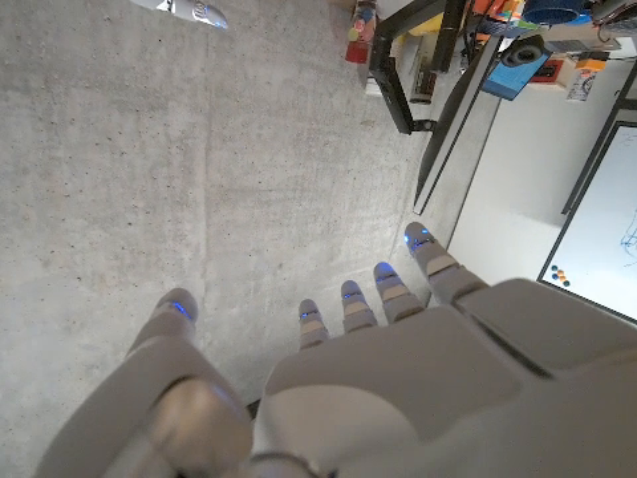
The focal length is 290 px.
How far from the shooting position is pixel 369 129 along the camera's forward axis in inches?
48.68

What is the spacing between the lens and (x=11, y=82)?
52.9cm

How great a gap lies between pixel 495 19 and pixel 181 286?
1.046 m

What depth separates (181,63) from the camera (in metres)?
0.711

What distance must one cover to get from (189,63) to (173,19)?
8.2cm

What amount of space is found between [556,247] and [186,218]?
5.868ft

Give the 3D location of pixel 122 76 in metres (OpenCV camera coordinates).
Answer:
(-0.437, -0.331, 0.641)

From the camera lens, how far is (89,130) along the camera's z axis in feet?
2.062

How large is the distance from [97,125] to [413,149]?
129.3 centimetres

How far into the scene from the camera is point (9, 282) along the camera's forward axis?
24.08 inches

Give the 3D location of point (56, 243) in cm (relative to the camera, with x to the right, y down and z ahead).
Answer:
(-61.6, 1.1, 64.9)

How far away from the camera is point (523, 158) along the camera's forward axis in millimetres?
1855

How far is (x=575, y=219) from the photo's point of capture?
154.3cm

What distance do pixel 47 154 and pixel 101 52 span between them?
22.9 cm

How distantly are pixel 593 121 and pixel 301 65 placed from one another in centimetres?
160.1

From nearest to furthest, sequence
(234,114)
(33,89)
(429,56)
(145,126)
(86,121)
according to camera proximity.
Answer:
(33,89)
(86,121)
(145,126)
(234,114)
(429,56)

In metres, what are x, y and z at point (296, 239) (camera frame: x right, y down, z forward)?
(-0.091, 0.005, 1.177)

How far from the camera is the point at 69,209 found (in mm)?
647

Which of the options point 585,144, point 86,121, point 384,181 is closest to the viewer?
point 86,121

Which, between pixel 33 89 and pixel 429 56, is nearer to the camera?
pixel 33 89

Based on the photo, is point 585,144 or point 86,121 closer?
point 86,121

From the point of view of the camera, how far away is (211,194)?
87.1 centimetres

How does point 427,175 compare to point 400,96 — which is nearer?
point 427,175
